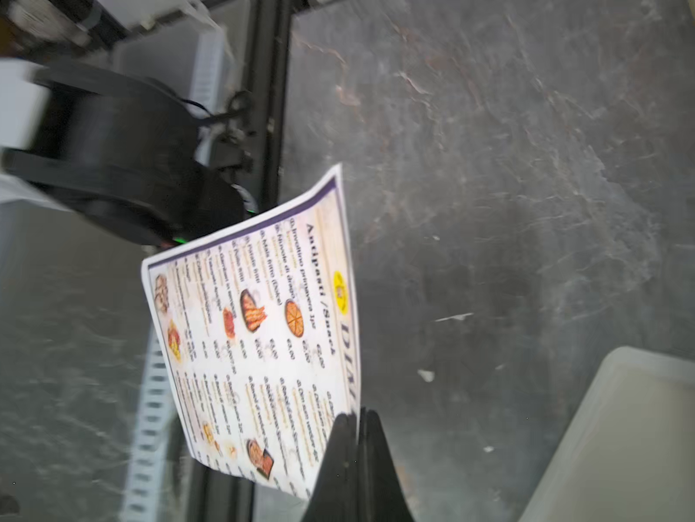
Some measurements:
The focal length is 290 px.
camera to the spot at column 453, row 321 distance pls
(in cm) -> Roughly 21.4 centimeters
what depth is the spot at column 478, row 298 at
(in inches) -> Roughly 8.3 inches
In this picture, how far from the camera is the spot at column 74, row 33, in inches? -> Roughly 17.5 inches
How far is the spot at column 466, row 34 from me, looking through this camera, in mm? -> Roughly 265 millimeters
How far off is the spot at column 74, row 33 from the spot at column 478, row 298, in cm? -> Roughly 65.1 centimeters
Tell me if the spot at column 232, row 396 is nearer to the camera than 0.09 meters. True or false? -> False
